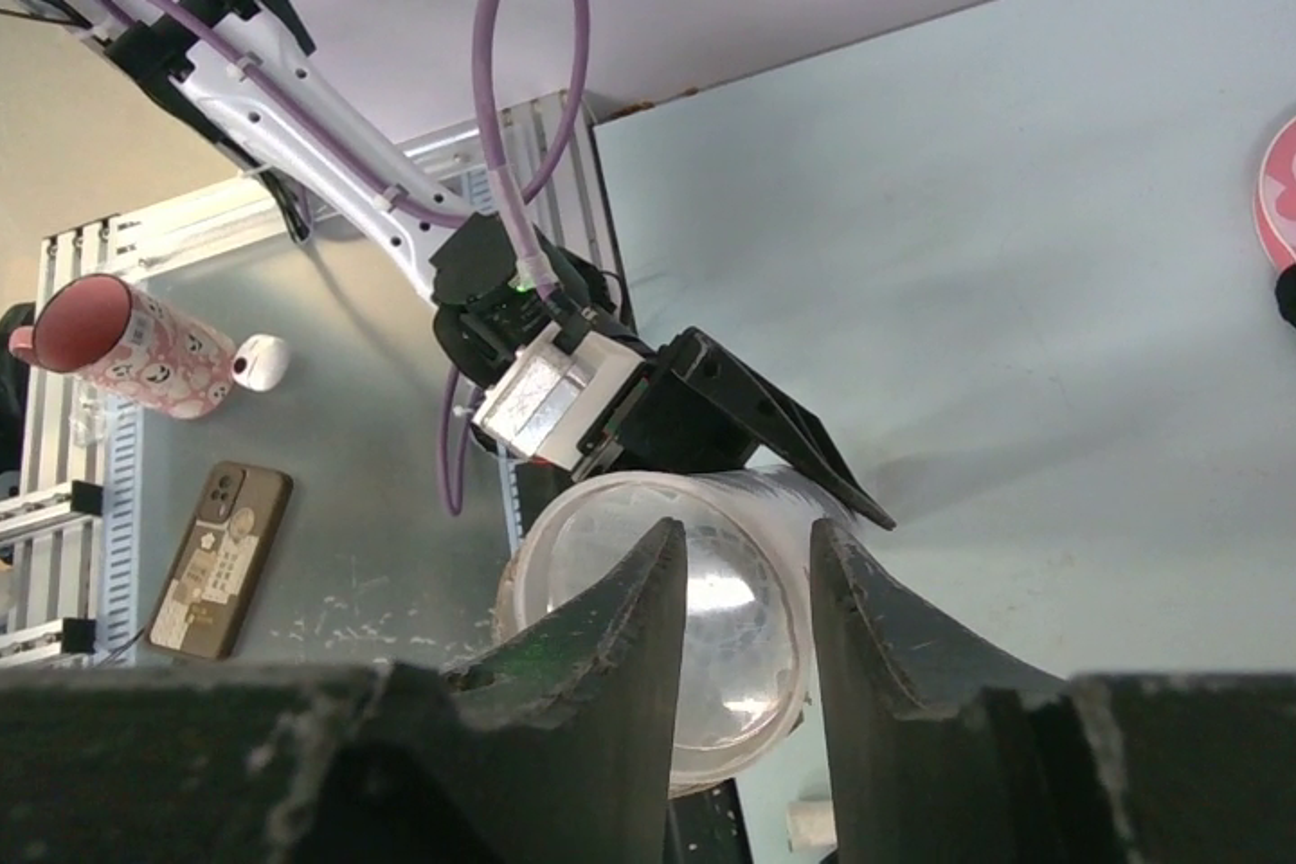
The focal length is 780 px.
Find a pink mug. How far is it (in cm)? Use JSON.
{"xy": [108, 333], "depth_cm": 60.0}
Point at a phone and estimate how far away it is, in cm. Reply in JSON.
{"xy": [245, 494], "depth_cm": 65.7}
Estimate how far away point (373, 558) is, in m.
0.63
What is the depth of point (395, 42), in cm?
66.6
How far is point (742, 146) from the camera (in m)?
0.71
